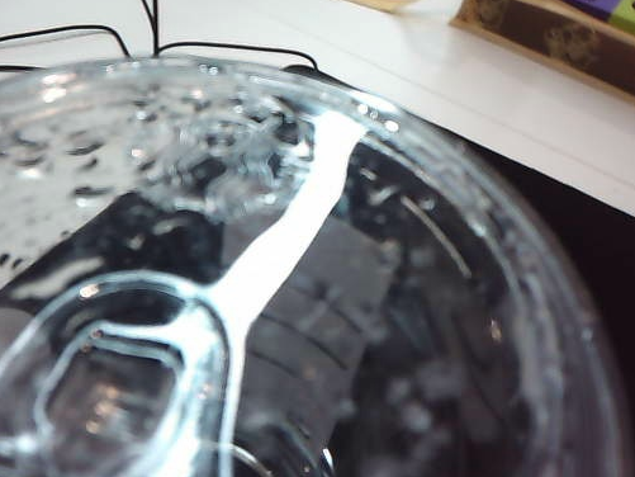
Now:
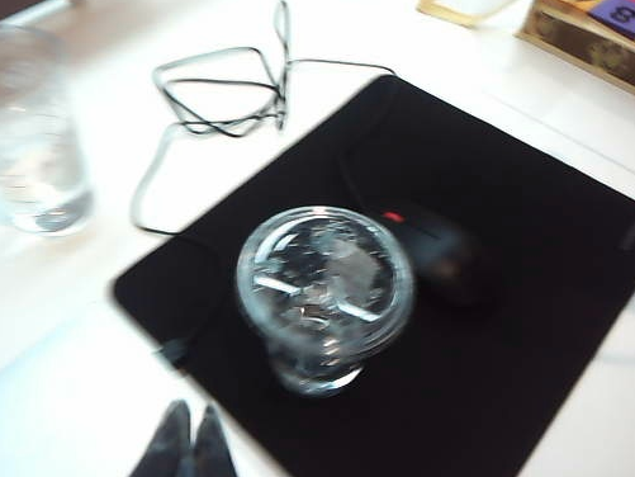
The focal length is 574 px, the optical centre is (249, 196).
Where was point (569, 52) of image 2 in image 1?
[520, 42]
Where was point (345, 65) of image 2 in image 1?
[241, 50]
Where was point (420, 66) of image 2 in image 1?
[339, 56]
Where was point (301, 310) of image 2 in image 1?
out of view
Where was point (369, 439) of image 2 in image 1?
out of view
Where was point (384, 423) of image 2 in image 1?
out of view
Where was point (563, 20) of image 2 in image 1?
out of view
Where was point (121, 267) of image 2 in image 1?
out of view
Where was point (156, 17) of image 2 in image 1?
out of view
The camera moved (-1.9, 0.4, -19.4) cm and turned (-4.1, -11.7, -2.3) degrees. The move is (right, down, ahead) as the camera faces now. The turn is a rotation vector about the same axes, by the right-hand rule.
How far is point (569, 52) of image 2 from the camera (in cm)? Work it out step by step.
Match in image 1: (520, 42)
Lens distortion: small
With the camera's turn undone = (520, 42) rotated by (4.1, 11.7, 2.3) degrees = (698, -12)
Shift in x = 698 − 569 = 129 px
Pixels from centre = 698 − 249 = 449 px
Depth = (focal length × move right − pixels from centre × move ahead) / shift = (574 × (-1.9) − 449 × (-19.4)) / 129 = (-1090.6 − (-8710.6)) / 129 = 7620 / 129 = 59.1 cm
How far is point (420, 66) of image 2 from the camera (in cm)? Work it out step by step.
Match in image 1: (339, 56)
Lens distortion: small
With the camera's turn undone = (339, 56) rotated by (4.1, 11.7, 2.3) degrees = (475, 9)
Shift in y = 9 − 66 = -57 px
Pixels from centre = 9 − 196 = -187 px
Depth = (focal length × move down − pixels from centre × move ahead) / shift = (574 × 0.4 − (-187) × (-19.4)) / (-57) = (229.6 − 3627.8) / (-57) = -3398.2 / (-57) = 59.6 cm
